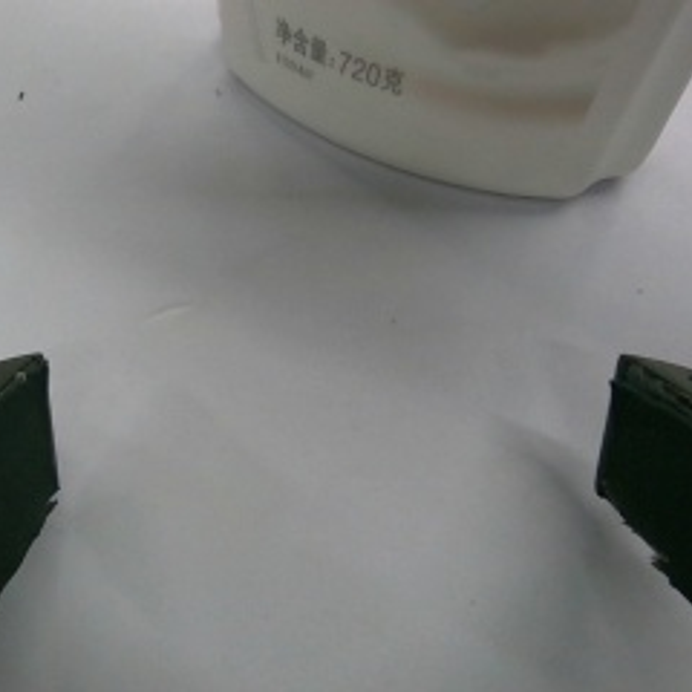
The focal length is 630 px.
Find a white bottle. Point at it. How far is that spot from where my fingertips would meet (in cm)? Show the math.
Where the fingertips would meet: at (319, 382), depth ≈ 11.2 cm
White bottle: at (503, 93), depth ≈ 11.1 cm
Forward = object depth − fingertip depth = 11.1 − 11.2 = -0.1 cm
Right of the fingertips ≈ 3.2 cm
Down from the fingertips ≈ -5.1 cm
Distance = √(forward² + right² + down²) = √((-0.1)² + 3.2² + (-5.1)²) = 6.0 cm
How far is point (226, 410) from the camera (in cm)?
11.2
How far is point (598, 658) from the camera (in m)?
0.093
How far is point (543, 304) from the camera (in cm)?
12.2
